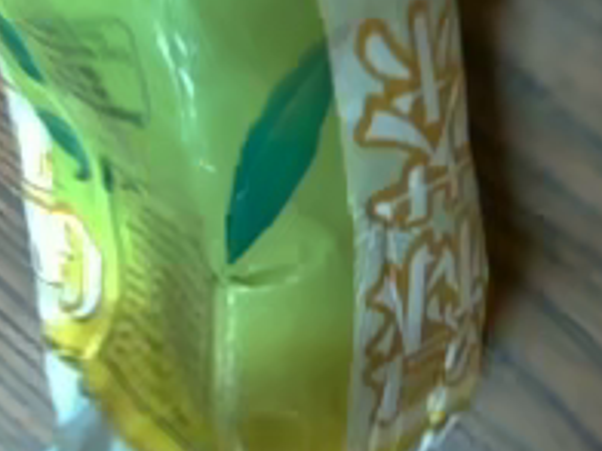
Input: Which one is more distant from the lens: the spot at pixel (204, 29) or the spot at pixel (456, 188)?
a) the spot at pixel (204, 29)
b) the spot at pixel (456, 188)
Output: b
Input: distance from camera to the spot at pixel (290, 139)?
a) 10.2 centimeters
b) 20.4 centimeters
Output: a
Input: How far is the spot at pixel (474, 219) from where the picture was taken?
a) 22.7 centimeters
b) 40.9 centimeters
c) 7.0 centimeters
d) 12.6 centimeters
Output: d
